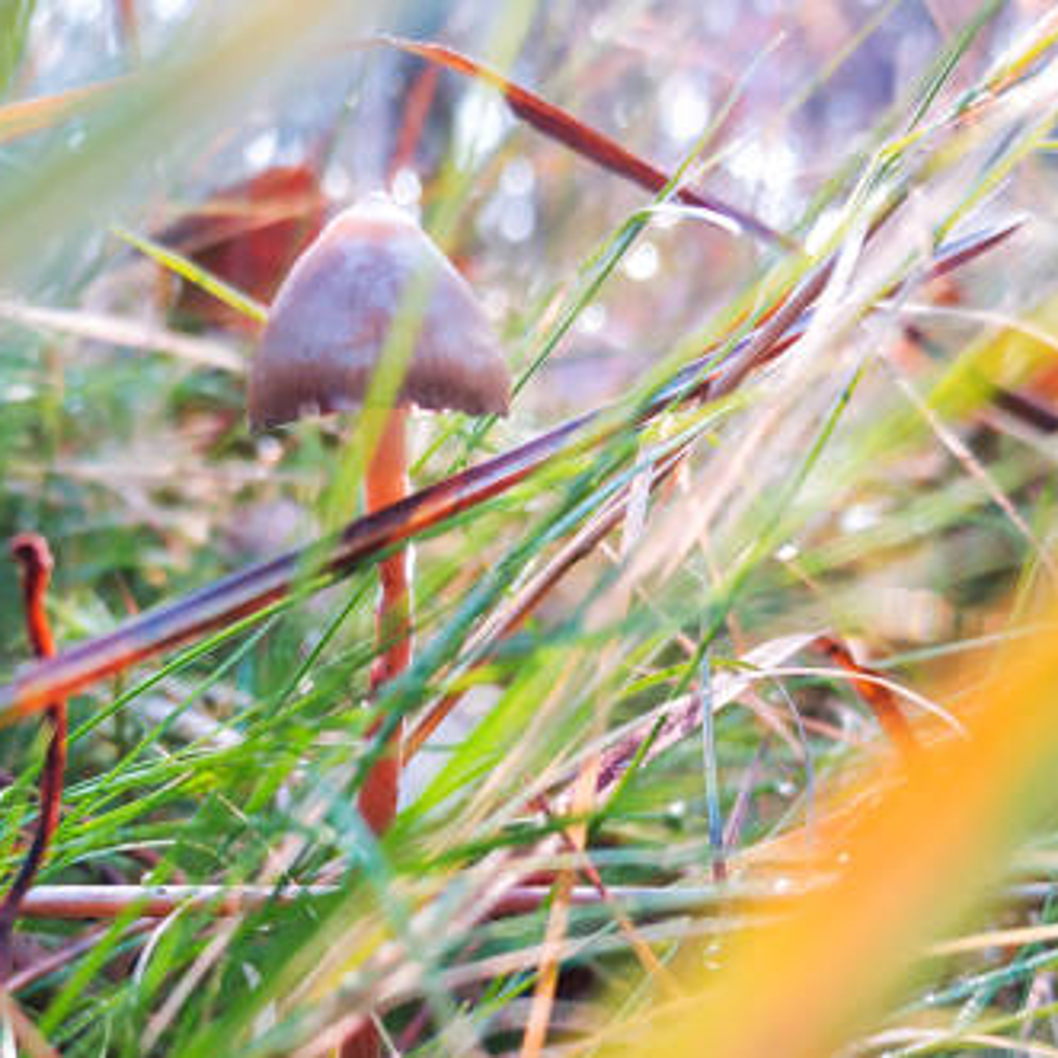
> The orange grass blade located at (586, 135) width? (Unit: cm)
0.3 cm
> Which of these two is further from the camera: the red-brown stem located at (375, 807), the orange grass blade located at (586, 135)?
The orange grass blade
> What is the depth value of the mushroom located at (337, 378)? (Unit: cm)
14.9 cm
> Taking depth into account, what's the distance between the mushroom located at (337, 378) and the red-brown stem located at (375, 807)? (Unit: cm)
3.4 cm
